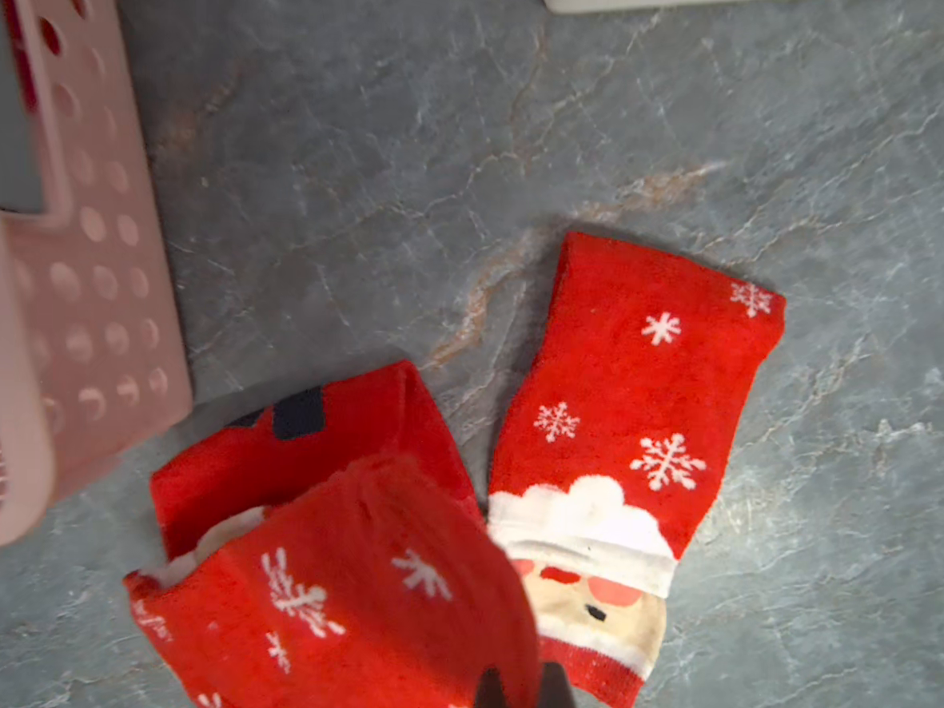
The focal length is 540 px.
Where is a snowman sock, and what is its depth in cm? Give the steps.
Location: (279, 451)
Opposite edges: (153, 498), (451, 438)
Size in pixels = √((451 - 153)² + (498 - 438)²) = 304 px
True size ≈ 10.8 cm
Distance from the camera = focal length · true size / size in pixels = 540 · 10.8 / 304 = 19.2 cm
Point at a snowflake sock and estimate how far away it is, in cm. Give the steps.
Location: (663, 334)
Opposite edges: (503, 426), (710, 507)
Size in pixels = √((710 - 503)² + (507 - 426)²) = 222 px
True size ≈ 8.0 cm
Distance from the camera = focal length · true size / size in pixels = 540 · 8.0 / 222 = 19.5 cm
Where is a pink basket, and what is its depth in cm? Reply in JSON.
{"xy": [29, 377], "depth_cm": 11.1}
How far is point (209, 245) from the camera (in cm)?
18.9
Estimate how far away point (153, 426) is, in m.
0.169
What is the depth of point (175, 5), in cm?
17.6
